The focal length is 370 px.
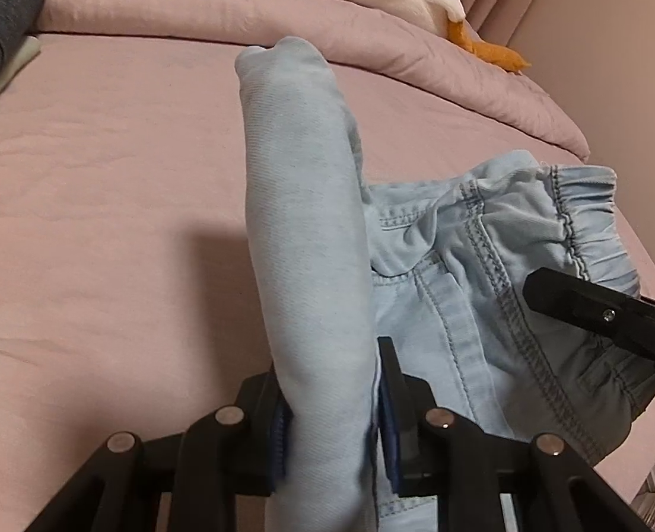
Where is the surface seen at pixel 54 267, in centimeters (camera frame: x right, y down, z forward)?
(-15.2, 0.2, 16.1)

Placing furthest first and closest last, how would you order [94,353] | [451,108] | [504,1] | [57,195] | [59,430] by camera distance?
[504,1], [451,108], [57,195], [94,353], [59,430]

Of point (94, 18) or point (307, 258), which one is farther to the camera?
point (94, 18)

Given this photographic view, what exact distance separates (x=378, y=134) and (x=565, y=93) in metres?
1.243

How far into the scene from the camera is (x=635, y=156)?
842 millimetres

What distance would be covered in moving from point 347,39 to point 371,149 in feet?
0.753

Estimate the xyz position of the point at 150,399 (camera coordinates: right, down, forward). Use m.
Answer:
(-0.082, 0.062, 0.146)

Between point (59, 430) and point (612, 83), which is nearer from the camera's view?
point (59, 430)

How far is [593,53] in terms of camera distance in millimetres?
925

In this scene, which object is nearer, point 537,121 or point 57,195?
point 57,195

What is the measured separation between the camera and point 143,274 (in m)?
0.181

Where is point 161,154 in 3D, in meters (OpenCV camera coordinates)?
(-0.125, -0.082, 0.243)

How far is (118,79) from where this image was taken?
0.909 ft

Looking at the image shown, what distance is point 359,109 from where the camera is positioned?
1.327ft

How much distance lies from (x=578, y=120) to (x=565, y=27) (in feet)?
1.448

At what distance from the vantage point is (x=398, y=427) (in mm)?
77

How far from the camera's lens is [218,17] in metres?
0.369

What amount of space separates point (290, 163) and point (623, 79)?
4.680 ft

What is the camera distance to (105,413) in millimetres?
133

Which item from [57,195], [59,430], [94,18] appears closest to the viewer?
[59,430]

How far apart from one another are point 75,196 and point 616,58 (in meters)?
1.543

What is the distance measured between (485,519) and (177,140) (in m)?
0.292

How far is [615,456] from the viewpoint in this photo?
0.692 ft
